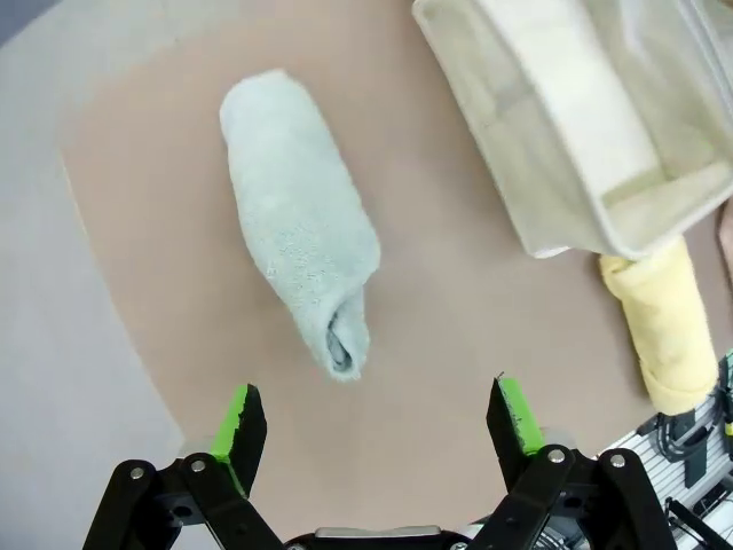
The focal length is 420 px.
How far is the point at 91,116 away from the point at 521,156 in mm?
401

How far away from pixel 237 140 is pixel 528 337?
0.32 meters

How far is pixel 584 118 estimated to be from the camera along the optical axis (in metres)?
0.36

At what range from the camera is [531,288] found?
381mm

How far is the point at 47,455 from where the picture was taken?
0.36 meters

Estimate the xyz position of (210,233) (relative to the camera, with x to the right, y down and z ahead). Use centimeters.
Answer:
(-13.8, -4.2, 35.1)

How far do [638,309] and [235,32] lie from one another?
1.560ft

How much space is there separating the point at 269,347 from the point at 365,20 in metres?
0.32

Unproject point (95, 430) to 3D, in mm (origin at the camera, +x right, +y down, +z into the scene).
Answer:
(-294, 164, 366)

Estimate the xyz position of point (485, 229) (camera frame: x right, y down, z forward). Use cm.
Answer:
(11.1, -4.6, 37.0)

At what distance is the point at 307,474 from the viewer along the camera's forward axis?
0.39 m

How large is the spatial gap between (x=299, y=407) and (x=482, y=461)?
0.20 m

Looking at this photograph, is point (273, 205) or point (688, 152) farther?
point (688, 152)

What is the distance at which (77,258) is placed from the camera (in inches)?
13.45

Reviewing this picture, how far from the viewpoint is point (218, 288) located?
358 mm

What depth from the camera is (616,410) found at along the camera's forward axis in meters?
0.41

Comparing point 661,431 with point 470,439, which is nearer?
point 470,439

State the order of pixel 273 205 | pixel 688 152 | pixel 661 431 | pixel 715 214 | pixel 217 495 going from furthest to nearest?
pixel 661 431 → pixel 715 214 → pixel 688 152 → pixel 273 205 → pixel 217 495

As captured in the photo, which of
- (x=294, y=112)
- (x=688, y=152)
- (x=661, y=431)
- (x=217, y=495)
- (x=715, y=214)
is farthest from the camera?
(x=661, y=431)

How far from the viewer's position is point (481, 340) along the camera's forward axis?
38.3 centimetres

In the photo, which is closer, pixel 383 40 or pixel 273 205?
pixel 273 205

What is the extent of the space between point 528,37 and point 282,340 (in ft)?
1.26

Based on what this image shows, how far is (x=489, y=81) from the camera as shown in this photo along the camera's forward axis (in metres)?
0.29
